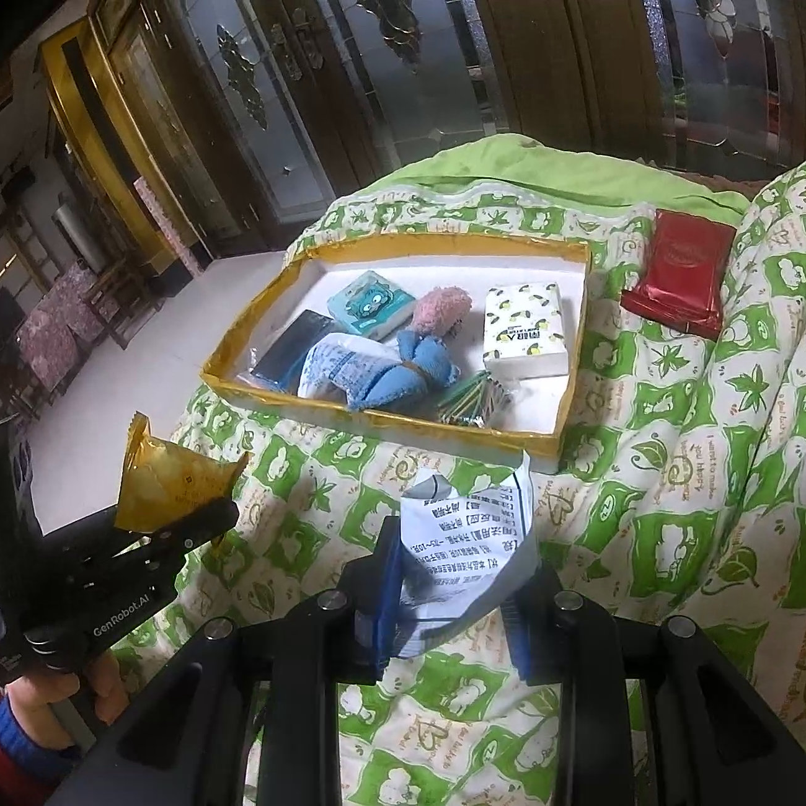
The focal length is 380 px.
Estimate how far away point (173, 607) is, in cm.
20.3
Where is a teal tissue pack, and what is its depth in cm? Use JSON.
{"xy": [370, 307], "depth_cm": 30.6}
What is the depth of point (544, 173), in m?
0.360
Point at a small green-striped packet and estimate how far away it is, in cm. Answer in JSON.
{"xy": [469, 403], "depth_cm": 22.3}
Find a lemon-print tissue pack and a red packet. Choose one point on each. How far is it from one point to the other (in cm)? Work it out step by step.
Lemon-print tissue pack: at (528, 329), depth: about 23.5 cm
Red packet: at (680, 279), depth: about 23.1 cm
Offset in the image plane: about 13.3 cm
Depth offset = 23.5 - 23.1 = 0.4 cm
Distance = sqrt(offset in the image plane^2 + depth offset^2) = sqrt(13.3^2 + 0.4^2) = 13.3 cm
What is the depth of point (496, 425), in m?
0.224
